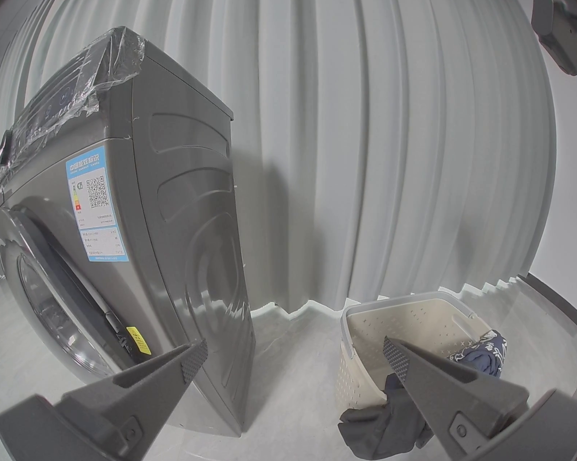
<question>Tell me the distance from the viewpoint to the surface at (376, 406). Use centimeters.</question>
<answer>22.3 cm</answer>
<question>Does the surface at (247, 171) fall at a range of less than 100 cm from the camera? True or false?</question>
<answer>true</answer>
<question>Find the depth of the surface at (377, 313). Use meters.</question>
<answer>0.450 m</answer>
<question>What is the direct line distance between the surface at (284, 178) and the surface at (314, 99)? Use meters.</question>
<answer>0.327 m</answer>
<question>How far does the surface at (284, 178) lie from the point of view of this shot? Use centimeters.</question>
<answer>65.7 cm</answer>
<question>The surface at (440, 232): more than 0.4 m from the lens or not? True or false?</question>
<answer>true</answer>
